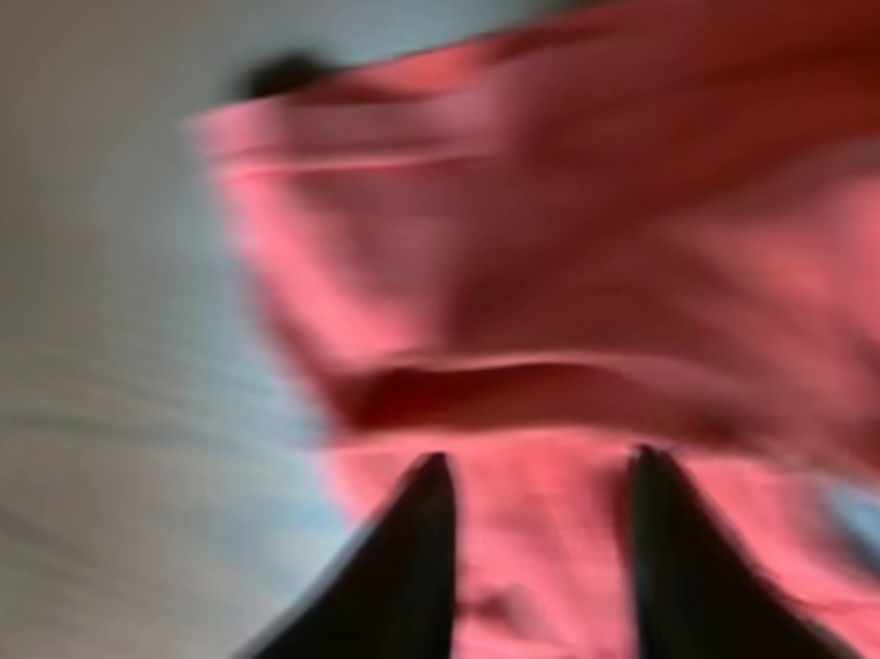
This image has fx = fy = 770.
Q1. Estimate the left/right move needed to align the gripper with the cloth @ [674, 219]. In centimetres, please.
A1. That's 3.3 centimetres right.

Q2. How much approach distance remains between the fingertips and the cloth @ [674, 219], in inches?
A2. 4.1 inches ahead.

